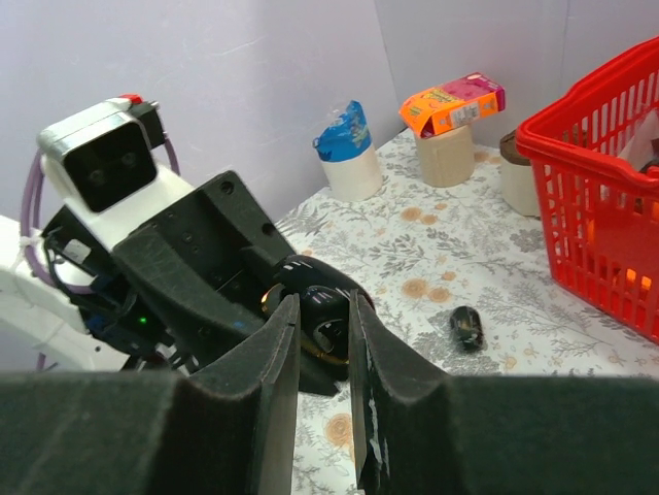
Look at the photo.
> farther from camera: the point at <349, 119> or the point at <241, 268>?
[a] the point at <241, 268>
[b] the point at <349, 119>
[b] the point at <349, 119>
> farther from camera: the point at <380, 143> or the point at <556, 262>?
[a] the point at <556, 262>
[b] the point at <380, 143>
[b] the point at <380, 143>
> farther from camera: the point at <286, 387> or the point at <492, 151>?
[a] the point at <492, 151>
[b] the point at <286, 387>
[a] the point at <492, 151>
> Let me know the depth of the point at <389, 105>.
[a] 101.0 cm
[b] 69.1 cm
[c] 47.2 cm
[a] 101.0 cm
